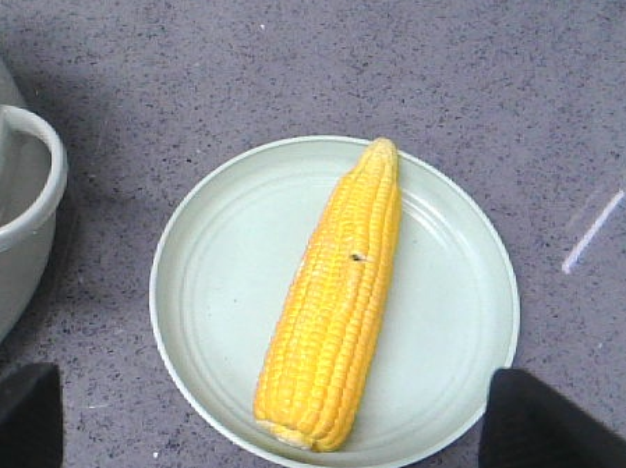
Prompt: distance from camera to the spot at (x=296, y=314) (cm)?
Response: That's 34.1 cm.

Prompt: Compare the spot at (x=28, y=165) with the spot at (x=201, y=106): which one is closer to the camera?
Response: The spot at (x=28, y=165) is closest.

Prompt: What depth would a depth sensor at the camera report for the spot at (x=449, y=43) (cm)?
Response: Depth: 50.4 cm.

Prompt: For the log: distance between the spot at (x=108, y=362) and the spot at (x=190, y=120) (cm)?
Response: Estimated: 16.9 cm.

